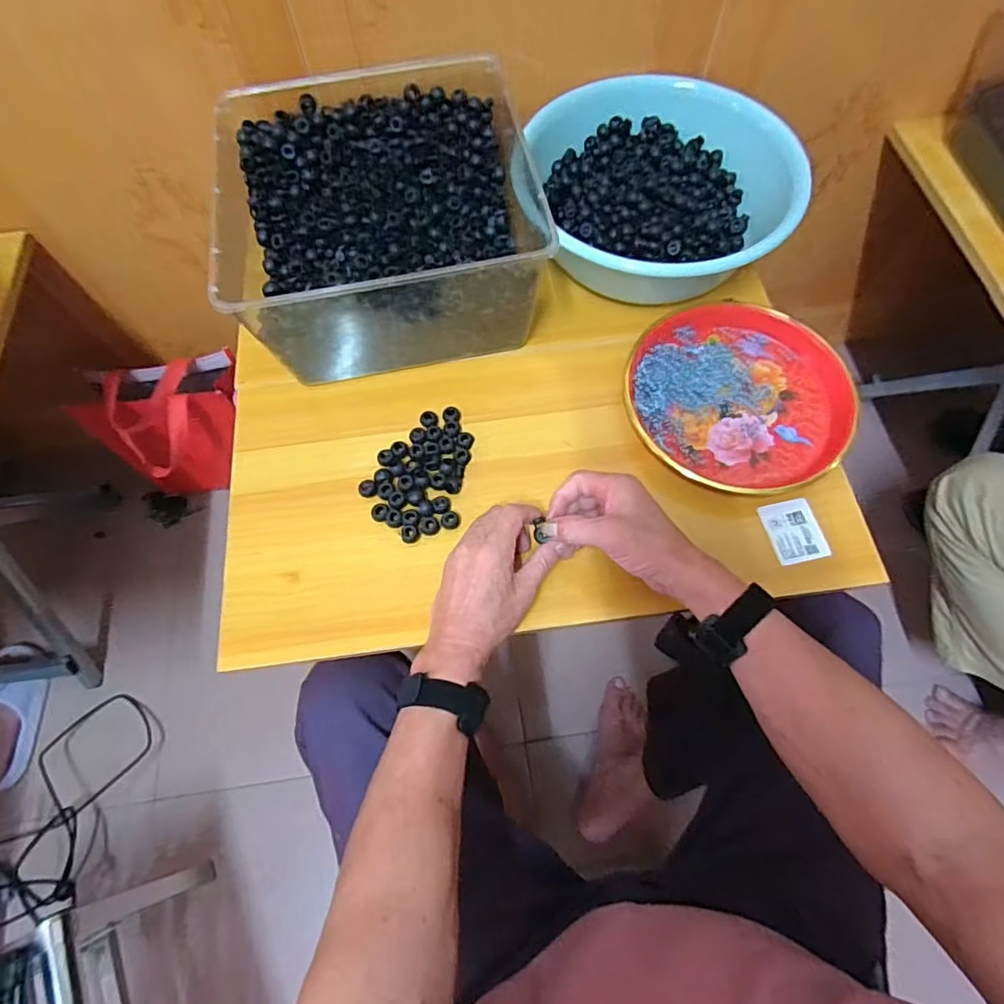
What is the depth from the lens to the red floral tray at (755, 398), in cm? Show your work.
Edges: (625, 398), (859, 398)
True size parallel to the image plane ≈ 23.6 cm
Size in the image = 859 − 625 = 234 px
Focal length ≈ 560 px
Distance = focal length × true size ÷ size in the image = 560 × 23.6 ÷ 234 = 56.5 cm
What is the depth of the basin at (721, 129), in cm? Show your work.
Edges: (537, 174), (812, 174)
True size parallel to the image plane ≈ 30.9 cm
Size in the image = 812 − 537 = 275 px
Distance = focal length × true size ÷ size in the image = 560 × 30.9 ÷ 275 = 62.9 cm
